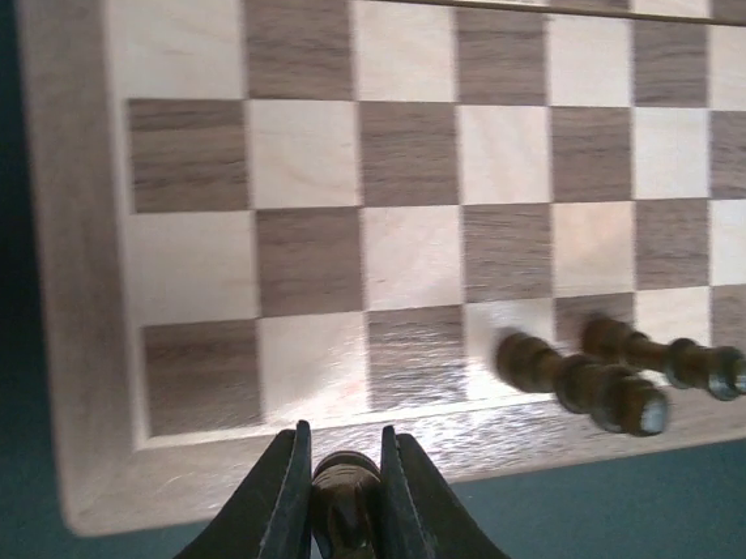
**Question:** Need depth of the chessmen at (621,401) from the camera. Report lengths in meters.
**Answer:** 0.111 m

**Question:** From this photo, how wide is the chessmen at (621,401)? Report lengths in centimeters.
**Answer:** 1.4 cm

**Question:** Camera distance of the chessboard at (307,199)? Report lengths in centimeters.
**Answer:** 14.2 cm

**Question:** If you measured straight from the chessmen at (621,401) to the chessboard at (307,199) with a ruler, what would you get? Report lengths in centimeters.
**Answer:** 9.1 cm

